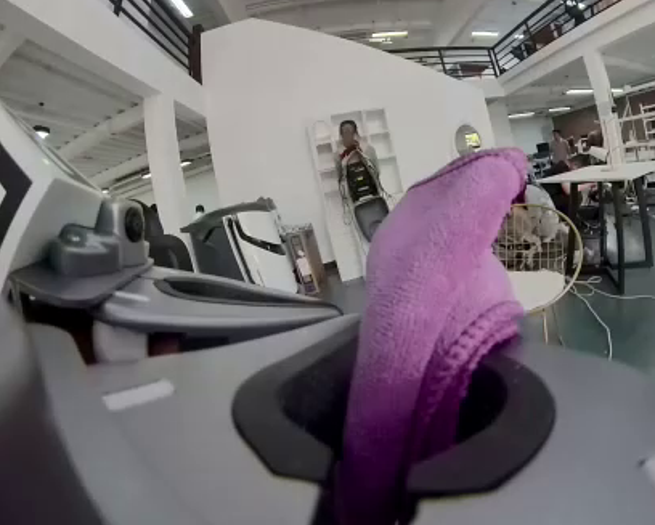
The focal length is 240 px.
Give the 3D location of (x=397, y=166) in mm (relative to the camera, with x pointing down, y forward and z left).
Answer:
(-1151, 2666, -811)

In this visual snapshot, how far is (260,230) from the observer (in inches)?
75.75

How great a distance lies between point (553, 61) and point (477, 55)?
2022 mm

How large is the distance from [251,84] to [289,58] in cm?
57.7

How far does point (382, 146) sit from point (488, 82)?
3802 millimetres

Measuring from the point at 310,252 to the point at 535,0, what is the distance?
836.9 cm

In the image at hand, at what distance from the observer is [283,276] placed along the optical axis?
6.834 feet

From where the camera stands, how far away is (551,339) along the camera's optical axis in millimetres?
902

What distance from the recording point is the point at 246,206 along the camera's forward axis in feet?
6.13

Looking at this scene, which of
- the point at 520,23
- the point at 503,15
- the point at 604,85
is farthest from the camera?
the point at 503,15

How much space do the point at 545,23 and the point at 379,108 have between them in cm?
396.7

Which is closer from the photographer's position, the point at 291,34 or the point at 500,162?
the point at 500,162

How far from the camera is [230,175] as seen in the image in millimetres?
2911

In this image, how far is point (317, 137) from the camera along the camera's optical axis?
259.7 centimetres

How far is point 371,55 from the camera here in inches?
91.12

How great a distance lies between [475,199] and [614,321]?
1.52 m

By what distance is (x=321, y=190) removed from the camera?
2.76 meters

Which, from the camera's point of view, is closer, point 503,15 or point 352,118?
point 352,118

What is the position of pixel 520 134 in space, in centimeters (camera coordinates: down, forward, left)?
(-370.7, 500.7, -572.6)

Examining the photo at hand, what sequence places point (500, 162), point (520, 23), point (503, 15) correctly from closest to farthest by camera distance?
point (500, 162) → point (520, 23) → point (503, 15)

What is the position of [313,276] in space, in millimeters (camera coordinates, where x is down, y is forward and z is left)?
(147, 2560, 139)

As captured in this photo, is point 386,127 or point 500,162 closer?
point 500,162

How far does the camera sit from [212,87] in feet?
8.58
